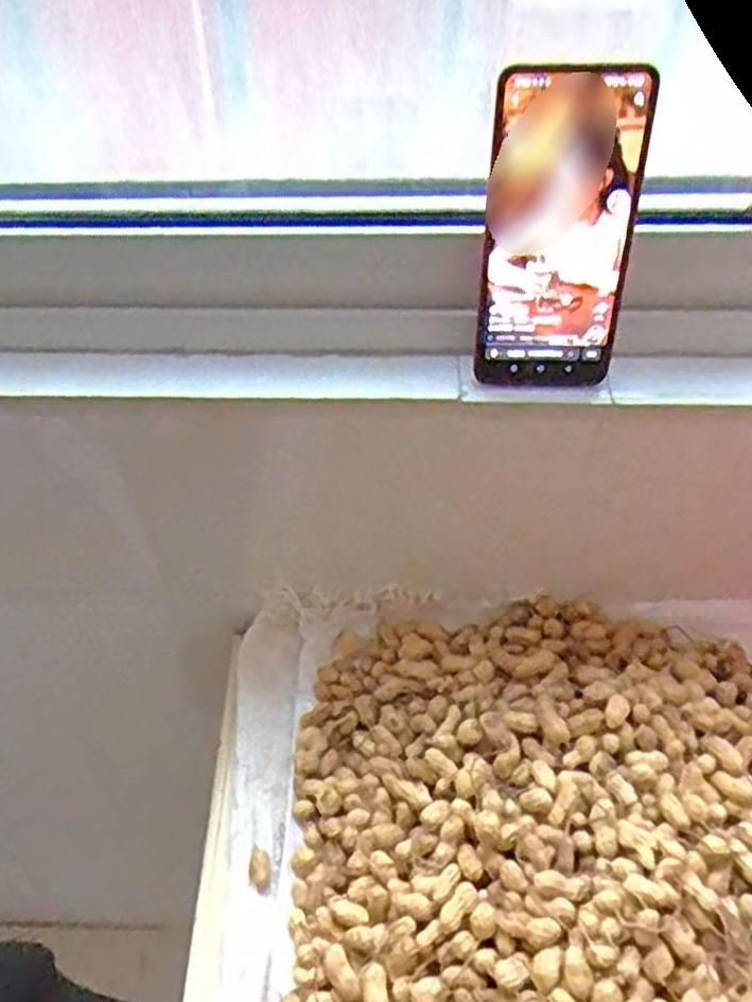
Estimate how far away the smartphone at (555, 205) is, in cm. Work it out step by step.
Edges: (579, 65), (547, 387)
True size across the view ≈ 17.0 cm
Size in pixels = √((579 − 547)² + (387 − 65)²) = 324 px
Focal length ≈ 790 px
Depth = focal length × true size / size in pixels = 790 × 17.0 / 324 = 41.5 cm
